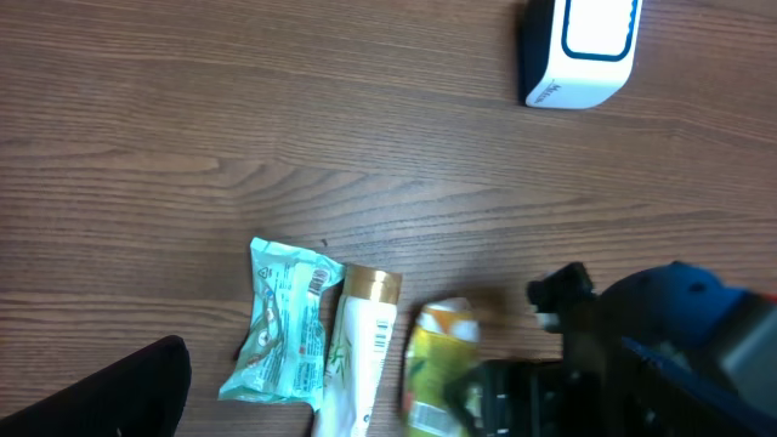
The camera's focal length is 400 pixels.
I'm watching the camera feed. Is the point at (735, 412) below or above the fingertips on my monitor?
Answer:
Below.
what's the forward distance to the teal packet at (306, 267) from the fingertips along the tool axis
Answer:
Approximately 20.1cm.
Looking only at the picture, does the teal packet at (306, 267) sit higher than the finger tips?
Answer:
Yes.
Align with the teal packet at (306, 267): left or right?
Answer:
Left.
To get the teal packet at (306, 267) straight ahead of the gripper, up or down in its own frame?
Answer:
Down.
